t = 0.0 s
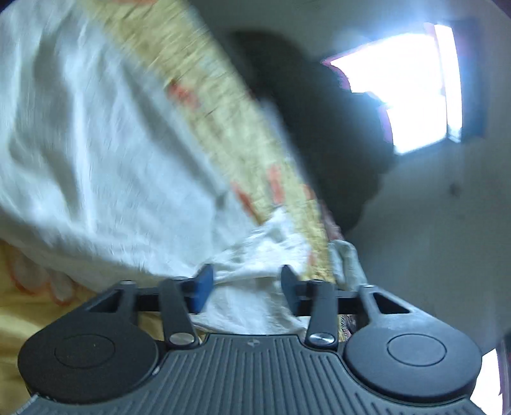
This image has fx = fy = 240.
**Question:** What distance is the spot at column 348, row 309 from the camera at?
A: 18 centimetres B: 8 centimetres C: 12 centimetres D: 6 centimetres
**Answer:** B: 8 centimetres

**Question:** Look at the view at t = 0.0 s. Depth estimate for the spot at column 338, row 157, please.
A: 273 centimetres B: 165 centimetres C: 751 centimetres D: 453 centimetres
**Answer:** B: 165 centimetres

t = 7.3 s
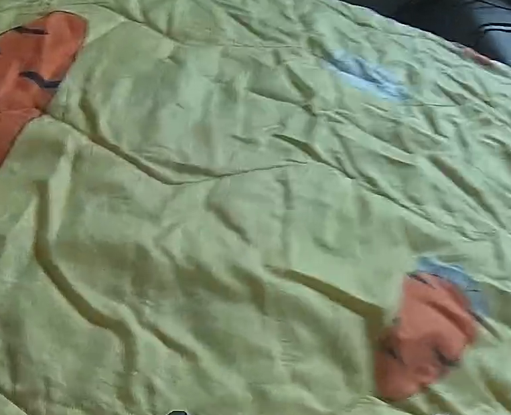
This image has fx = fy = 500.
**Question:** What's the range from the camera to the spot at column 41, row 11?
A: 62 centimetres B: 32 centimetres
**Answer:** B: 32 centimetres

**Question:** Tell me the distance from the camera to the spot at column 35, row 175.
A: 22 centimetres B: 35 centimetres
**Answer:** A: 22 centimetres

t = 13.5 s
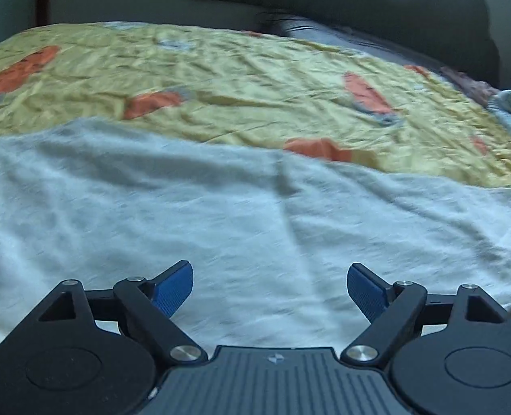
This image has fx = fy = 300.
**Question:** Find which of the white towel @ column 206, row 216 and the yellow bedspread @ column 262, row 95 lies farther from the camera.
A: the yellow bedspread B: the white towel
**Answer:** A: the yellow bedspread

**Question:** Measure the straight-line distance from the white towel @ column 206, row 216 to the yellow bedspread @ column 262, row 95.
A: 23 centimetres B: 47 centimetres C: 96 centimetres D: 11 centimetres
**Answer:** A: 23 centimetres

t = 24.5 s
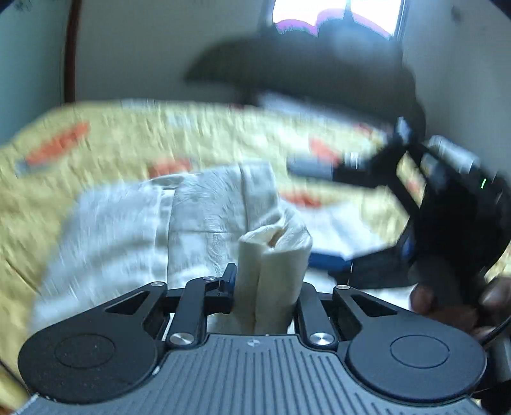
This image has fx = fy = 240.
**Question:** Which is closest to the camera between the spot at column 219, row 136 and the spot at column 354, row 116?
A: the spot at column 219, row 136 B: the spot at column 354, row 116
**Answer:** A: the spot at column 219, row 136

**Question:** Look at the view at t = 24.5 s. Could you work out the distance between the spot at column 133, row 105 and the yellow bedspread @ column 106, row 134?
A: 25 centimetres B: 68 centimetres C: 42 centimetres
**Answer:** A: 25 centimetres

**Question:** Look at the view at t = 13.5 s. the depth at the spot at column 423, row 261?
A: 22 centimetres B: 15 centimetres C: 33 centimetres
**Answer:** A: 22 centimetres

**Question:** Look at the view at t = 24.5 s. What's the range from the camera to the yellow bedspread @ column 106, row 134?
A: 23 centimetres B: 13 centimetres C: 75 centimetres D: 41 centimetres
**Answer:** D: 41 centimetres

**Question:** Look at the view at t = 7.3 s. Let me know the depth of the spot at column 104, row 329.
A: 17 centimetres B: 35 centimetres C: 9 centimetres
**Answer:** A: 17 centimetres

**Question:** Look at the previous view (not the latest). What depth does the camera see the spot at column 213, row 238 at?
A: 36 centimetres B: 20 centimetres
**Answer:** B: 20 centimetres

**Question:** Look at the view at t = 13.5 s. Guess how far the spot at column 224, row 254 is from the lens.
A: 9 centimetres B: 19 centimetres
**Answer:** B: 19 centimetres

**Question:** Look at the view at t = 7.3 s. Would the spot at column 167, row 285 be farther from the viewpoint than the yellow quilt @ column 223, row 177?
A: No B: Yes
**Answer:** A: No

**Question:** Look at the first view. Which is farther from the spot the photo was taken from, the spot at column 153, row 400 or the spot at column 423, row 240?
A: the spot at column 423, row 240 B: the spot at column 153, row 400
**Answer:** A: the spot at column 423, row 240

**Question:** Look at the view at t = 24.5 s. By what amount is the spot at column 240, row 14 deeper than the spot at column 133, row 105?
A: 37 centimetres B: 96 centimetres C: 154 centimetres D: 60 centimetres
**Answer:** A: 37 centimetres

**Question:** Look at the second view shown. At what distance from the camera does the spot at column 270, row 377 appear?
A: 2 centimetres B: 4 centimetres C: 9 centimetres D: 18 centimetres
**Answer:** D: 18 centimetres

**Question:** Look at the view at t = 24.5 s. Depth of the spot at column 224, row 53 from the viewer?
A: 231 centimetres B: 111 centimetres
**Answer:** B: 111 centimetres

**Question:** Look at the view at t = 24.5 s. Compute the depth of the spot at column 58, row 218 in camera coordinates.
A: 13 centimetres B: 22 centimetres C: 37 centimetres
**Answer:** B: 22 centimetres

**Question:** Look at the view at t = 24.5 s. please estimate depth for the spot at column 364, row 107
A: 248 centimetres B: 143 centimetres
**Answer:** B: 143 centimetres

